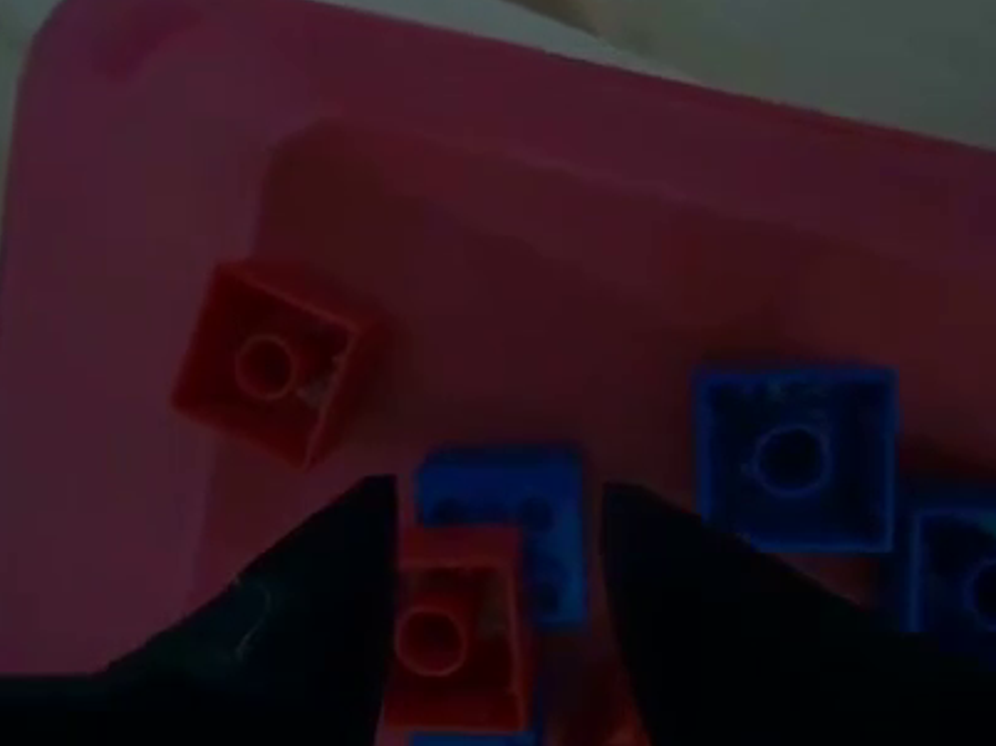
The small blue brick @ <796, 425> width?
Approx. 32 mm
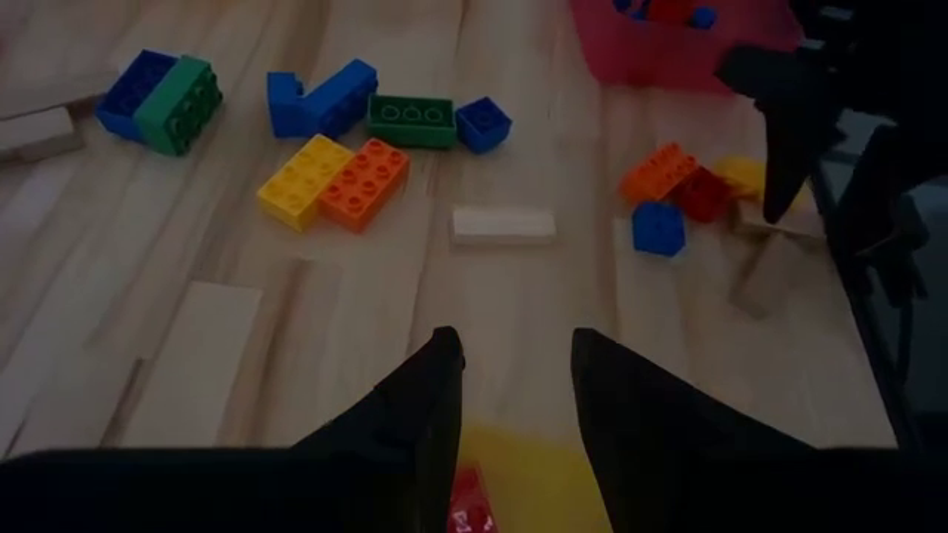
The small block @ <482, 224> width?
Approx. 26 mm
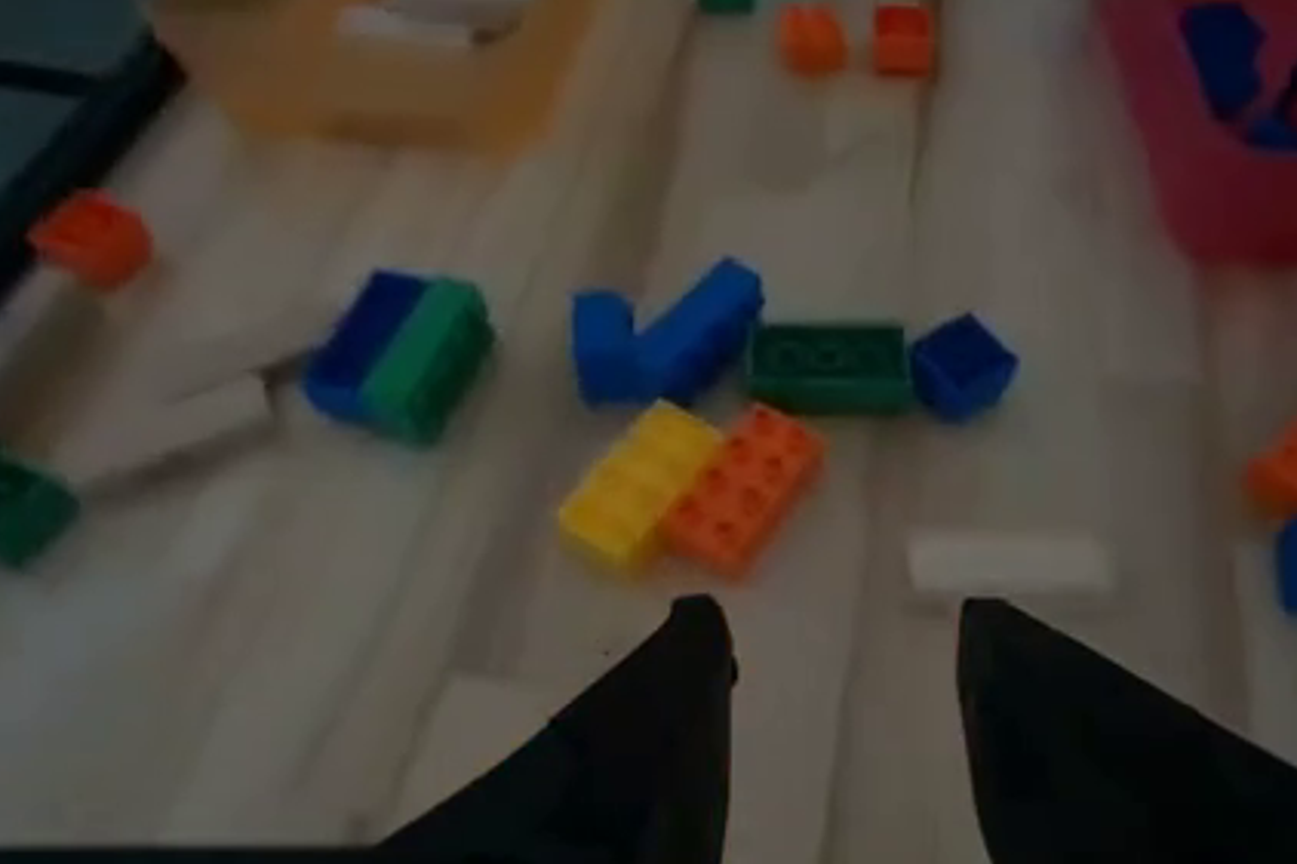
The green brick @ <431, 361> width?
Approx. 33 mm
